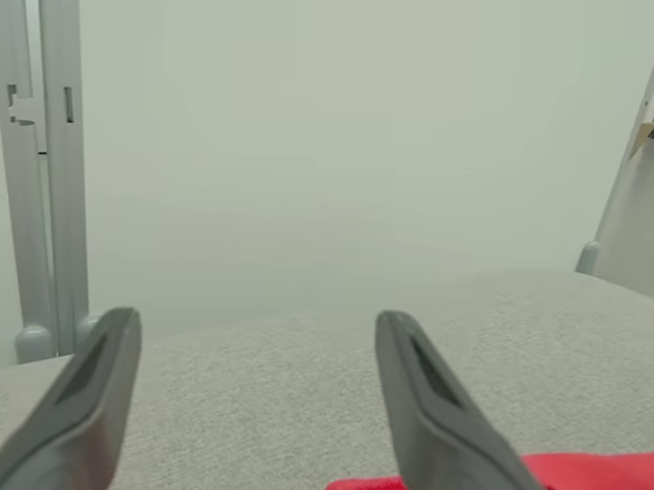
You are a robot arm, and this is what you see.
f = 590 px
I'm wondering how far the grey post located at (58, 114) is from the spot at (459, 450). Give it in centimetres. No need to be exact.
=> 59
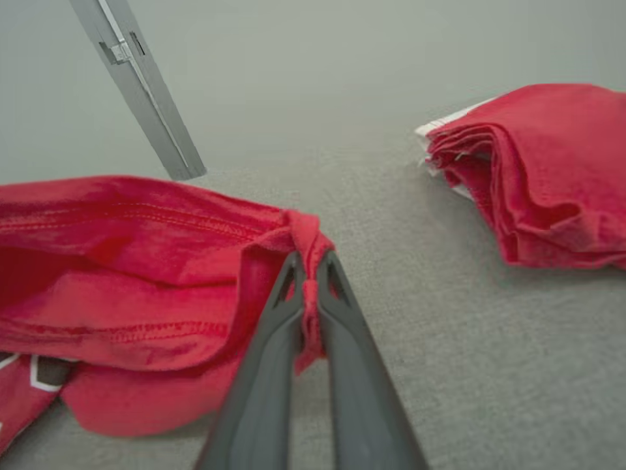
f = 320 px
I'm wondering how far the spot at (77, 400) is from the spot at (535, 442). Give it in centimetres. No need to be exact.
=> 20
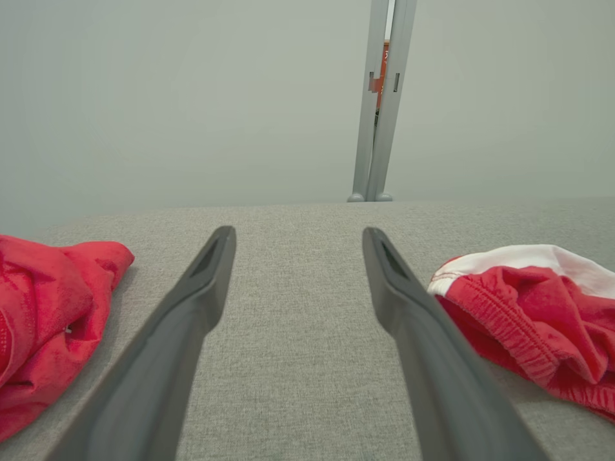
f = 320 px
I'm wondering how far the metal post located at (392, 110) is from the spot at (348, 400). Give it in centimetres. No need to be exact.
=> 59
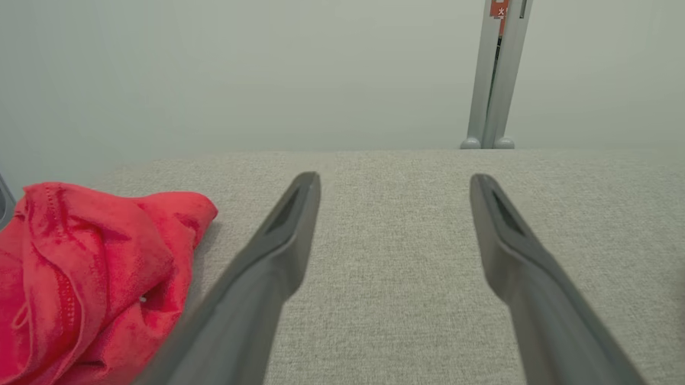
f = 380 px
I'm wondering how far the red cloth located at (31, 299) is from the spot at (271, 141). Give it in centimetres. No need to be exact.
=> 58
